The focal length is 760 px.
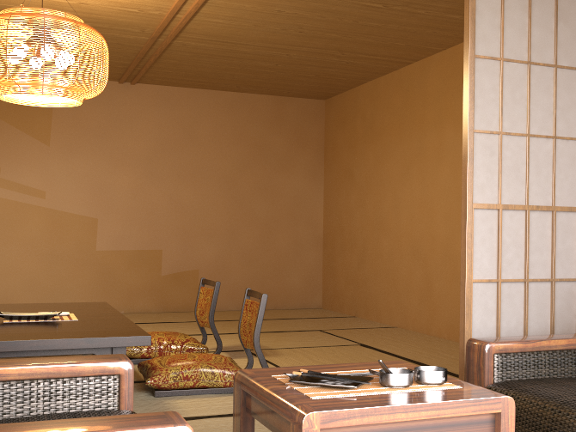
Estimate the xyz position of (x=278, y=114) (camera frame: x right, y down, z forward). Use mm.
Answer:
(-111, -1184, 8968)

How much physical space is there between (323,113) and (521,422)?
23.6 feet

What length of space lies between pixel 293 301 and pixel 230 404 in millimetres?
5069

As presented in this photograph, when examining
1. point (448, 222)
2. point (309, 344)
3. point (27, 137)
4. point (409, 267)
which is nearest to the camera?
point (309, 344)

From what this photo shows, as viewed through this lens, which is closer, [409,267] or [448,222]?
[448,222]

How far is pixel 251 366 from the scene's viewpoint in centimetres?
466

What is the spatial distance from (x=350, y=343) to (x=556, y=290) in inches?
98.3

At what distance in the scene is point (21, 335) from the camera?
3847 mm

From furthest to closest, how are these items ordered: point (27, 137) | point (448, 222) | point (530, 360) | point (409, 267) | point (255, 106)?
point (255, 106) → point (27, 137) → point (409, 267) → point (448, 222) → point (530, 360)

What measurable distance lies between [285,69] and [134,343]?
14.2 ft

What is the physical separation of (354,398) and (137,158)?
23.0 ft

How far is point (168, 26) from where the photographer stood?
609 centimetres

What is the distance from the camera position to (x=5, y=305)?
5.41 m

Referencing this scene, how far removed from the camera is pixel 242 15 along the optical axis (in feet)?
18.8

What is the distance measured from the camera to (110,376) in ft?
6.81

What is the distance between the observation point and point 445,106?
21.4ft

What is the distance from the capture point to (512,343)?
2.50 meters

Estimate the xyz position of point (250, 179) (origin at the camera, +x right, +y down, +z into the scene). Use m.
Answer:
(-0.43, -0.42, 8.84)

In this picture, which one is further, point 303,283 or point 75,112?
point 303,283

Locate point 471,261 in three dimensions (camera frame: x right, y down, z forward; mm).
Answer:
(717, 178, 2936)

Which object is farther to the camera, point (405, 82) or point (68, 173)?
point (68, 173)

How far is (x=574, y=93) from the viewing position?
4.56 meters

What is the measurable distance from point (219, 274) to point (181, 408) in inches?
193
